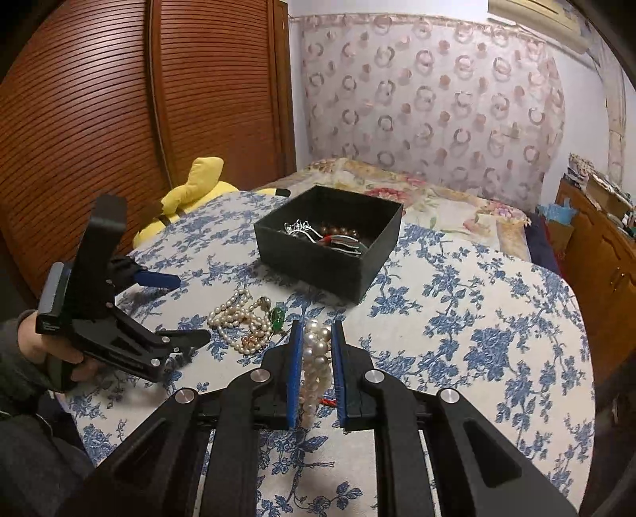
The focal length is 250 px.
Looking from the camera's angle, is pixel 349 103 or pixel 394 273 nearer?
pixel 394 273

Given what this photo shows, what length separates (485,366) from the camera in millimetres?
164

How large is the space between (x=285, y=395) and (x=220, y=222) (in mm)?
370

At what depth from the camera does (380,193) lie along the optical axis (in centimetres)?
115.1

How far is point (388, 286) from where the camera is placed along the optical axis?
252 millimetres

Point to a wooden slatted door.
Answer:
[119, 119]

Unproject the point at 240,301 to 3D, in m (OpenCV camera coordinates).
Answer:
(-0.079, 0.034, 0.245)

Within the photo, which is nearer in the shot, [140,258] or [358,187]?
[140,258]

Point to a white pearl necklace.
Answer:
(316, 358)

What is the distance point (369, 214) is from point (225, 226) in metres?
0.23

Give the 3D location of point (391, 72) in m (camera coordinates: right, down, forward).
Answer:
(0.597, -1.571, 1.428)

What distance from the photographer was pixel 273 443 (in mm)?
136

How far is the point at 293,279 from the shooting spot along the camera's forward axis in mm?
269

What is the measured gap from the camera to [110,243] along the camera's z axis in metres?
0.12

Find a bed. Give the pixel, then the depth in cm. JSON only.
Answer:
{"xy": [417, 191], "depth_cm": 116.5}

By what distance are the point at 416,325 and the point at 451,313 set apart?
0.04 meters

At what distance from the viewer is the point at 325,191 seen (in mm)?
326

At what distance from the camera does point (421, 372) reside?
6.80 inches

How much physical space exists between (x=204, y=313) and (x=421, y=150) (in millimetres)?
2055
